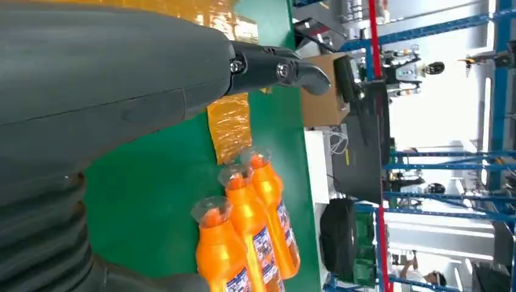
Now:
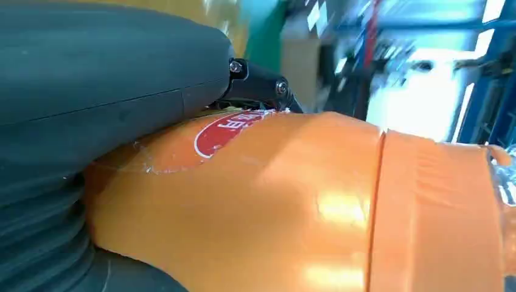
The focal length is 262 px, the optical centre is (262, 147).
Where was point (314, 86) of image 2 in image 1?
[335, 99]
